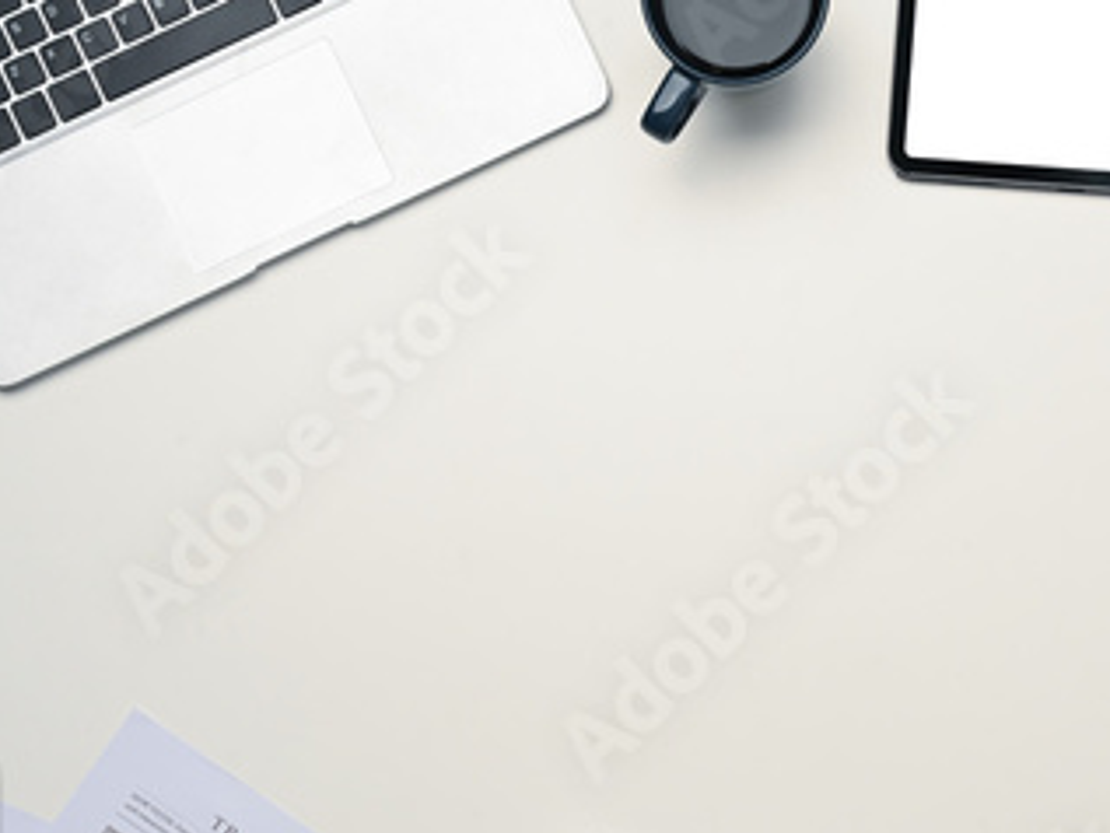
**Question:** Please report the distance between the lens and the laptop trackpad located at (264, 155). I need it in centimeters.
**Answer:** ~118.3 cm

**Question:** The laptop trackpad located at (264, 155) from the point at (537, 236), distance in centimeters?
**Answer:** ~13.3 cm

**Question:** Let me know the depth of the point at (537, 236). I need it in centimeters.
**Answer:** ~119.5 cm

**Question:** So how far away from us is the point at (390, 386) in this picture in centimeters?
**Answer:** ~120.1 cm

